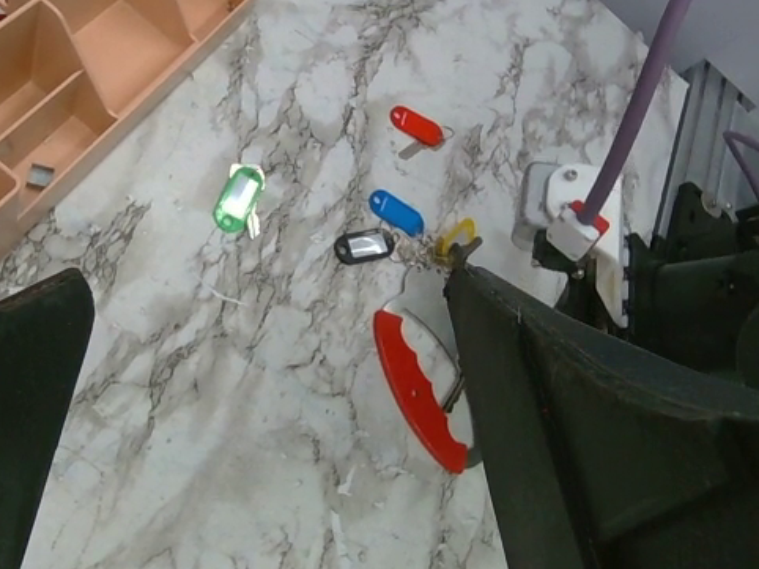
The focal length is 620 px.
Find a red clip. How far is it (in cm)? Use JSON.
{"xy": [425, 131], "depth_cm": 50.4}
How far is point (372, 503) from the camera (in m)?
0.38
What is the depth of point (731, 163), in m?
0.70
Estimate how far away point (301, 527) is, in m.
0.35
